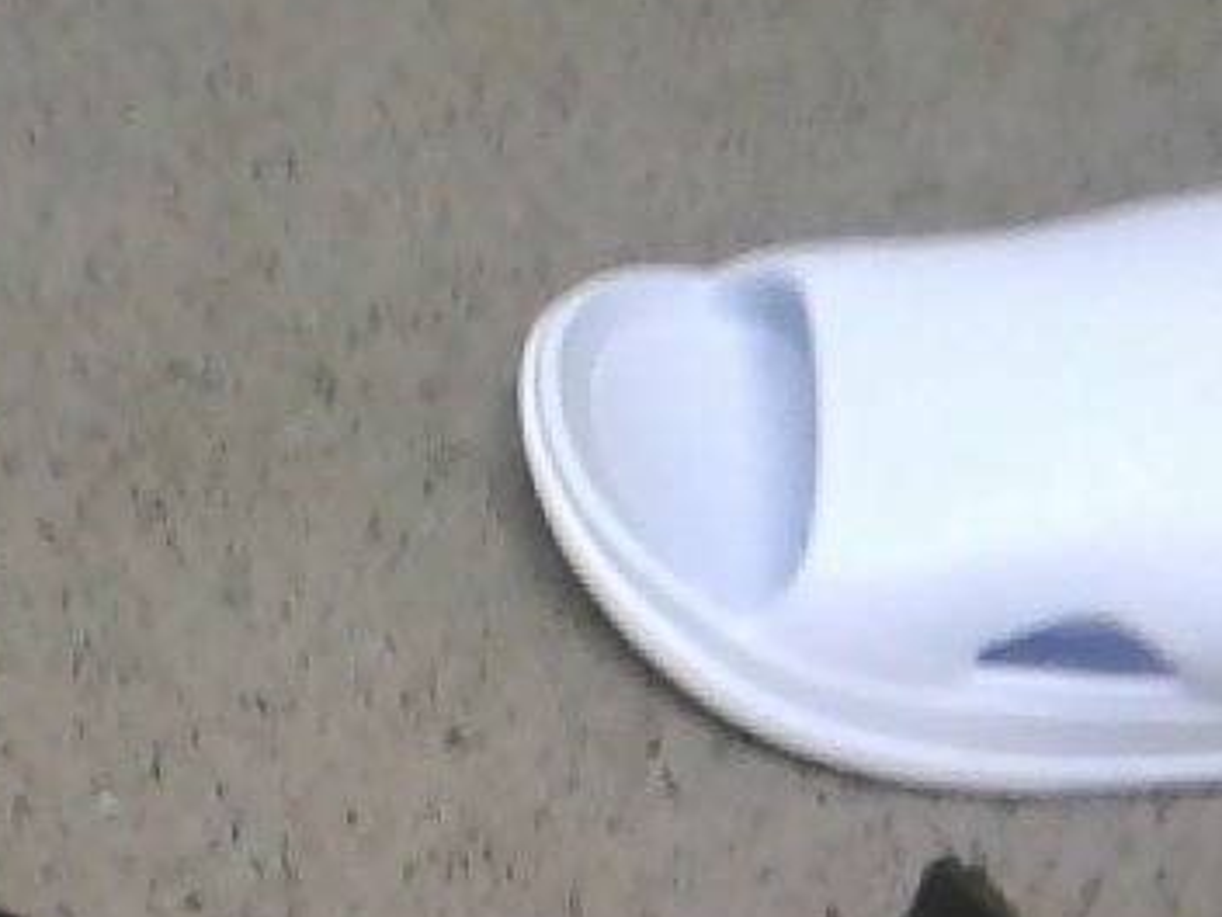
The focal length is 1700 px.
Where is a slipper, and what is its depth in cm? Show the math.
Location: (1074, 505)
Edge pixels: (1062, 223), (1085, 789)
Span in pixels = sqrt((1085 - 1062)^2 + (789 - 223)^2) = 566 px
Real span: about 9.4 cm
Depth = focal length * real span / span in pixels = 1700 * 9.4 / 566 = 28.2 cm
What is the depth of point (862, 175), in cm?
36.1
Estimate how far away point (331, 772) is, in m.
0.28
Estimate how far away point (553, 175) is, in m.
0.36
